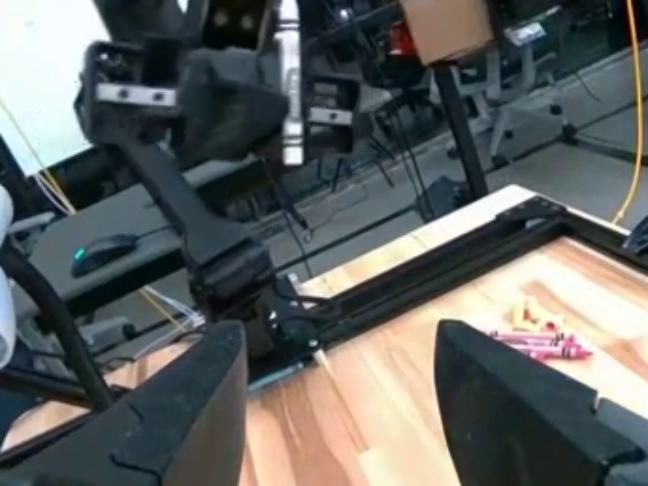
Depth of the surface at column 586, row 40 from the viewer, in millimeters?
About 3663 millimeters.
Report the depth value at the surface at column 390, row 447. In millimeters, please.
It's roughly 511 millimeters from the lens.
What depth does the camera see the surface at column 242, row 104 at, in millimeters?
Roughly 345 millimeters.
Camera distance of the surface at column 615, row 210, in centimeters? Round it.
It's roughly 245 centimeters from the lens.
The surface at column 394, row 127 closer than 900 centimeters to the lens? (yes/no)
Yes.
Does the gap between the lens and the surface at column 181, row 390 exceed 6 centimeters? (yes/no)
Yes.
